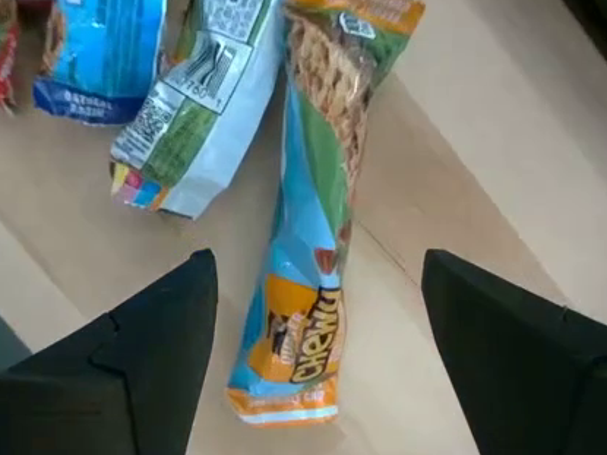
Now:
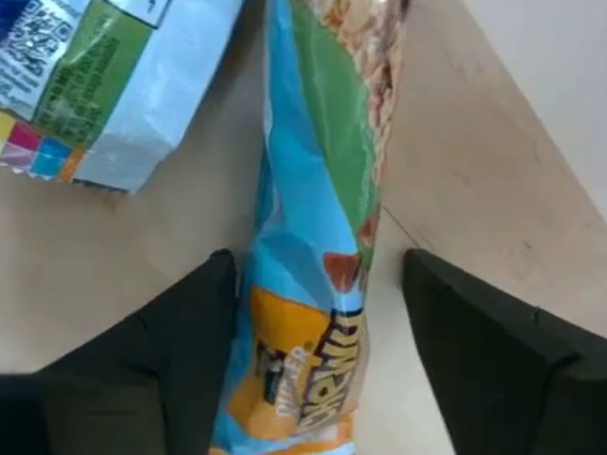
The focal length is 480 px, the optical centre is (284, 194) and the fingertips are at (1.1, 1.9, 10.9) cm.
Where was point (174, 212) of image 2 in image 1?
[220, 234]
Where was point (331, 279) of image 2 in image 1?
[319, 265]
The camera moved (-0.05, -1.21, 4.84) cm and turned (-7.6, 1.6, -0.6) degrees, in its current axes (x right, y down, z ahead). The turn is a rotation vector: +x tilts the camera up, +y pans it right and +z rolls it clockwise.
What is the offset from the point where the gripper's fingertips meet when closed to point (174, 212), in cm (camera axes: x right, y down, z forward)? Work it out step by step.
In image 1: (220, 234)
Lens distortion: small
Without the rotation = (220, 234) rotated by (7.6, -1.6, 0.6) degrees = (206, 170)
Disparity in y = 170 - 212 = -42 px
Pixels from centre = 170 - 194 = -24 px
Depth = (focal length * move down - pixels from centre * move ahead) / disparity = (480 * (-1.21) - (-24) * 4.84) / (-42) = (-580.8 - (-116.16)) / (-42) = -464.64 / (-42) = 11.1 cm
Right of the camera = (x - centre x) * depth / focal length = (174 - 284) * 11.1 / 480 = -2.5 cm
Down from the camera = (y - centre y) * depth / focal length = (212 - 194) * 11.1 / 480 = 0.4 cm
Offset = (right, down, depth) - fingertips = (-2.5, 0.4, 11.1) - (1.1, 1.9, 10.9) = (-3.6, -1.5, 0.2) cm
Between the fingers? maybe
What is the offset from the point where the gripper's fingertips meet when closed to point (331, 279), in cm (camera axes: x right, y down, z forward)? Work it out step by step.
In image 1: (319, 265)
Lens distortion: small
Without the rotation = (319, 265) rotated by (7.6, -1.6, 0.6) degrees = (305, 201)
Disparity in y = 201 - 279 = -78 px
Pixels from centre = 201 - 194 = 7 px
Depth = (focal length * move down - pixels from centre * move ahead) / disparity = (480 * (-1.21) - 7 * 4.84) / (-78) = (-580.8 - 33.88) / (-78) = -614.68 / (-78) = 7.9 cm
Right of the camera = (x - centre x) * depth / focal length = (331 - 284) * 7.9 / 480 = 0.8 cm
Down from the camera = (y - centre y) * depth / focal length = (279 - 194) * 7.9 / 480 = 1.4 cm
Offset = (right, down, depth) - fingertips = (0.8, 1.4, 7.9) - (1.1, 1.9, 10.9) = (-0.3, -0.5, -3.0) cm
Between the fingers? maybe
